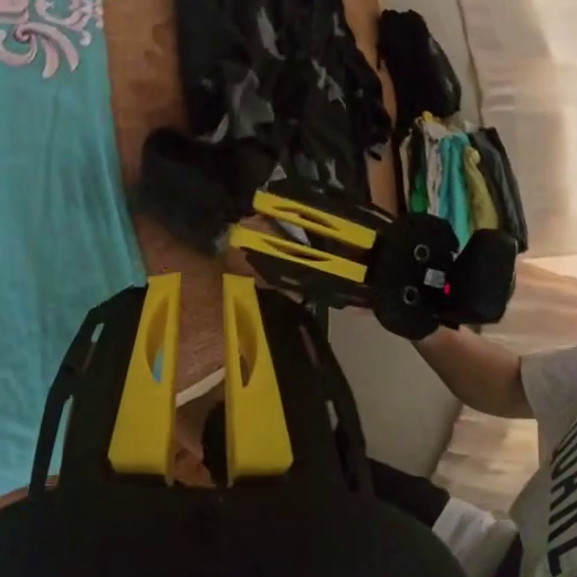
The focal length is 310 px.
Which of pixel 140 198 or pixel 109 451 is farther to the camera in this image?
pixel 140 198

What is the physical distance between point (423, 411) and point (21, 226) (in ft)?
5.87

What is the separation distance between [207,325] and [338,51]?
0.55 meters

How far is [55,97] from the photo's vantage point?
148mm

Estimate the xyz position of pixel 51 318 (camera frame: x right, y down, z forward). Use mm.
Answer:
(-151, 21, 161)

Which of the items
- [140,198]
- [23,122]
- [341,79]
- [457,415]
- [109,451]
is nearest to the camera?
[109,451]

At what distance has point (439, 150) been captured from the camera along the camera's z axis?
81.8 cm

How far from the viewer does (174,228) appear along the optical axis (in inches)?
9.31

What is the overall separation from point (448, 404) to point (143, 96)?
66.87 inches

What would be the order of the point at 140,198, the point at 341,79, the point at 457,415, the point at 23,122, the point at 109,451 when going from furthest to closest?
the point at 457,415 → the point at 341,79 → the point at 140,198 → the point at 23,122 → the point at 109,451

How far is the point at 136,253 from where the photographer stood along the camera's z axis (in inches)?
8.43

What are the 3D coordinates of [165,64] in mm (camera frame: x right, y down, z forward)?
(-99, -204, 222)

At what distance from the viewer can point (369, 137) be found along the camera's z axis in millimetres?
583

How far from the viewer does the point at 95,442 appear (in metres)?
0.06

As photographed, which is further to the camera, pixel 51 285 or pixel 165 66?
pixel 165 66

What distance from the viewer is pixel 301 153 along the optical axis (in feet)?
1.33

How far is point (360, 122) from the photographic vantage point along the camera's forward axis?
562 mm

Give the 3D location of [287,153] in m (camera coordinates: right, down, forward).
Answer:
(0.005, -0.173, 0.382)

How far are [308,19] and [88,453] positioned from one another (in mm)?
598

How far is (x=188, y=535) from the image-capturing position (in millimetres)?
42

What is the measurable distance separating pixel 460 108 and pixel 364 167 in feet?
2.29

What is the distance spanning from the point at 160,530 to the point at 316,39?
0.60 m

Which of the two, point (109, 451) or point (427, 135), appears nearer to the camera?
point (109, 451)
